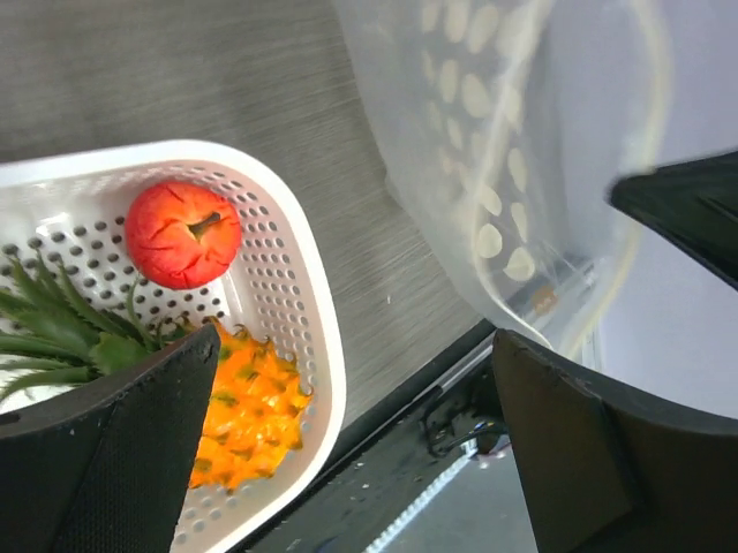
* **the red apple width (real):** 0.061 m
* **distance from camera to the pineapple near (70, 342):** 0.227 m
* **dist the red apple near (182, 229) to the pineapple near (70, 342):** 0.080 m
